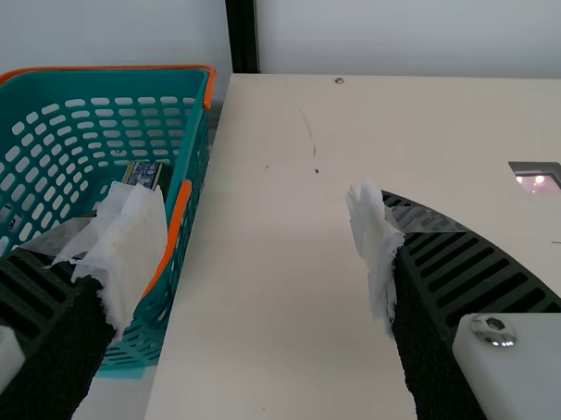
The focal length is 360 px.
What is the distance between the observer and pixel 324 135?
472mm

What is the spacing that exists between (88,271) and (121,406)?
0.382m

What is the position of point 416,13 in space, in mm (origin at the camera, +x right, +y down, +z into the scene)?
(207, -300, 535)

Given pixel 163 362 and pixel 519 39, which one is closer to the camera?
pixel 163 362

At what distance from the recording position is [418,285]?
3.28 inches

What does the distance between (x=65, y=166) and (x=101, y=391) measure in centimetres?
31.9

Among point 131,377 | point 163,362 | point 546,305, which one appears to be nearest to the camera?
point 546,305

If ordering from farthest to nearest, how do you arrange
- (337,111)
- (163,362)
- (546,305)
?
(337,111) > (163,362) > (546,305)

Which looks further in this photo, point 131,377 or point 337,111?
point 337,111

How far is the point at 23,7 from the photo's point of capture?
0.562 meters

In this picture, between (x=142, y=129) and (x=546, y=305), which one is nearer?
(x=546, y=305)

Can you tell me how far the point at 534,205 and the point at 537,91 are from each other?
0.245 m

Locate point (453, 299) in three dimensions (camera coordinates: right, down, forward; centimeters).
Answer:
(3.8, 2.0, 8.0)

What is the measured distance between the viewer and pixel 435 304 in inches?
3.08

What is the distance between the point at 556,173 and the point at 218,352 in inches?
16.92

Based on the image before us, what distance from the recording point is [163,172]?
0.544 metres

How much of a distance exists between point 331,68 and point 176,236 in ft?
1.445

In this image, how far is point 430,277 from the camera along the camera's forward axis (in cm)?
8.5

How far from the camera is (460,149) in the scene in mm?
451

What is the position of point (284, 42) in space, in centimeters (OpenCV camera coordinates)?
(0.7, -27.6, 58.2)

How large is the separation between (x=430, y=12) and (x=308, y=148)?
30.2cm

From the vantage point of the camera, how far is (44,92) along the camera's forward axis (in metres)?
0.495

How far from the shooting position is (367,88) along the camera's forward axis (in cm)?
54.2
